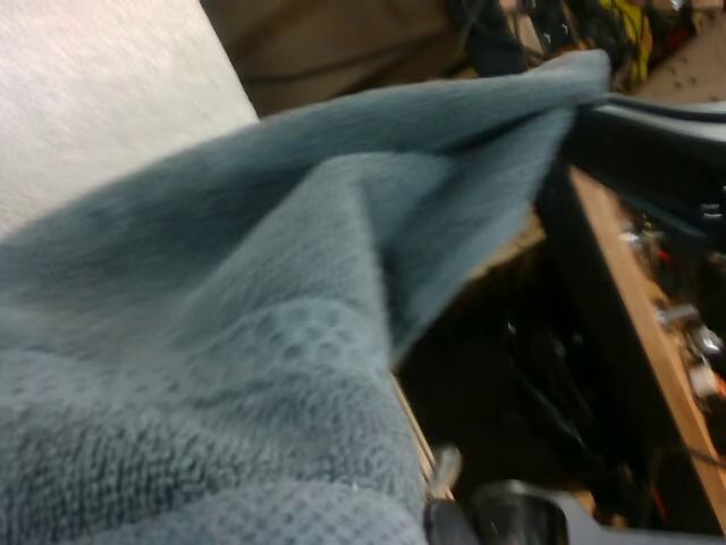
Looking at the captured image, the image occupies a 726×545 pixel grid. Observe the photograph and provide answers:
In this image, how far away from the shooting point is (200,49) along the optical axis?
48.0 cm

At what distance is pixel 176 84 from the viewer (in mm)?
454

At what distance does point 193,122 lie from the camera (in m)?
0.45

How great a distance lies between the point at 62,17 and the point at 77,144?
0.08 m

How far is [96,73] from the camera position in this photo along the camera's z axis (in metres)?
0.41

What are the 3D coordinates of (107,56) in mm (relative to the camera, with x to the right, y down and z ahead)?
(-162, -137, 417)

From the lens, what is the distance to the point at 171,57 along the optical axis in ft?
1.50

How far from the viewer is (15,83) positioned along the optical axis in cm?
36.6

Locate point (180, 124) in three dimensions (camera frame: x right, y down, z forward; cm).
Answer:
(-12.6, -10.3, 44.6)

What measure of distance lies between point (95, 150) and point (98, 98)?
0.03 metres

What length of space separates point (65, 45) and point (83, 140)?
0.06 meters

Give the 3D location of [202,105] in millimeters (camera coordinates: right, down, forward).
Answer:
(-118, -121, 465)

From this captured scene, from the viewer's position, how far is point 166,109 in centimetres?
44.1

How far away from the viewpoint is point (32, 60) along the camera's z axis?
376 millimetres

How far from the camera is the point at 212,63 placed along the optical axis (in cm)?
48.7
